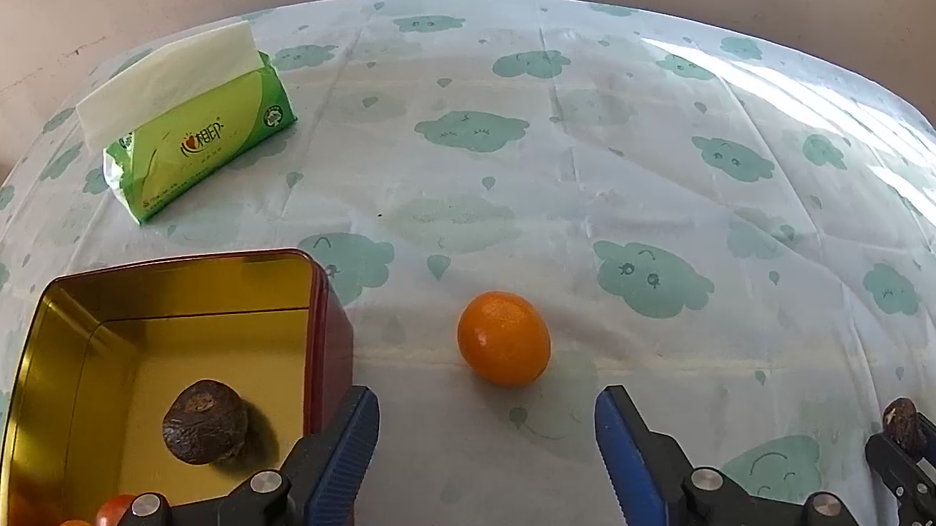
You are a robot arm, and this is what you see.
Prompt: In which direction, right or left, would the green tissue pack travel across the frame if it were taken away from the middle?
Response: Left

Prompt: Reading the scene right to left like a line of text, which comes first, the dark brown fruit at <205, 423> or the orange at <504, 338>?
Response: The orange

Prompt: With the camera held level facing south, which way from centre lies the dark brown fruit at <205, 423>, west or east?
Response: East

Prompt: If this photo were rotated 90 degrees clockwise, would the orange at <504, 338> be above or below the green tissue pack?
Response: Below

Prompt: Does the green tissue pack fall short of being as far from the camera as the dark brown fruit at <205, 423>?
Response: No

